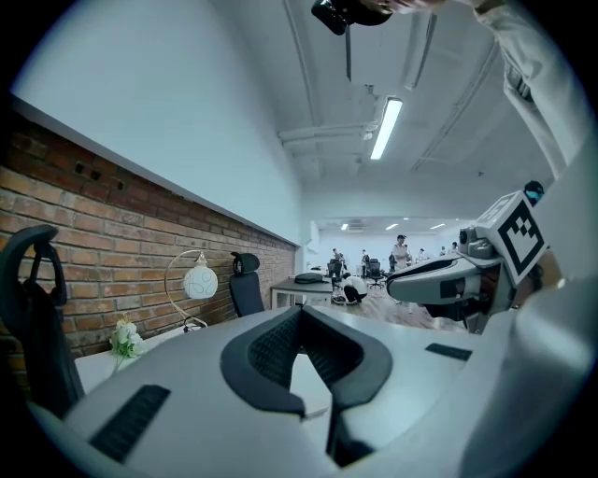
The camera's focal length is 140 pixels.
Q1. Is the spot at 218,180 more than 100 centimeters from where the picture was taken? Reply YES or NO.
A1. NO

Q2. Let me know the depth of the spot at 228,274.
A2. 100 centimeters

Q3. Estimate, in the real 3D scene, the distance from the spot at 367,125 to the spot at 303,146.
A3. 116 centimeters

